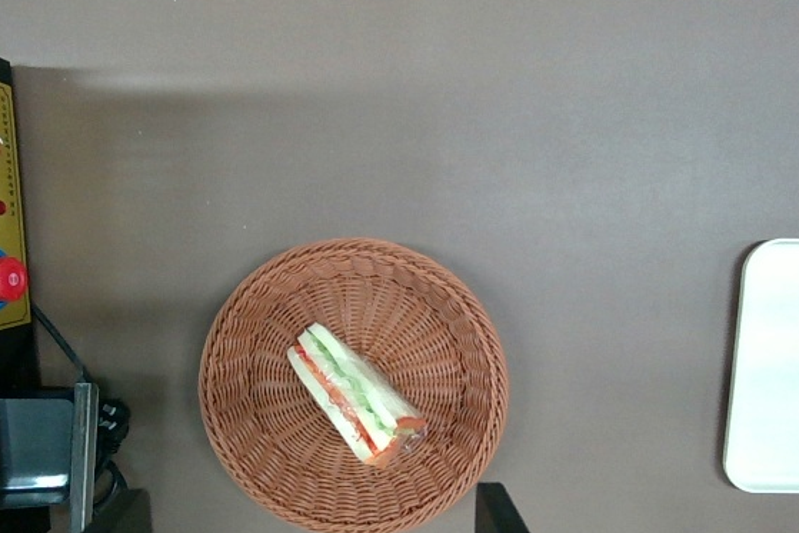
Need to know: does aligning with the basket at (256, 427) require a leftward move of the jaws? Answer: yep
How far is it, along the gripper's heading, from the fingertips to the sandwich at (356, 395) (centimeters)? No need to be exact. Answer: The approach depth from the fingertips to the sandwich at (356, 395) is about 31 cm.
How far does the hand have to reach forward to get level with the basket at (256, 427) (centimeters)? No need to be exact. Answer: The axial distance from the jaws to the basket at (256, 427) is 39 cm.
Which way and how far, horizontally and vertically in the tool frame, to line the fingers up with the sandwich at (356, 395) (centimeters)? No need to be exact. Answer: The alignment correction needed for the sandwich at (356, 395) in the tool frame is 2 cm to the left and 8 cm down.
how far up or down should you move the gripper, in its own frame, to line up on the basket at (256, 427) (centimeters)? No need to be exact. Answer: For the arm to point straight at the basket at (256, 427), its up/down shift in the gripper's frame is 14 cm down.
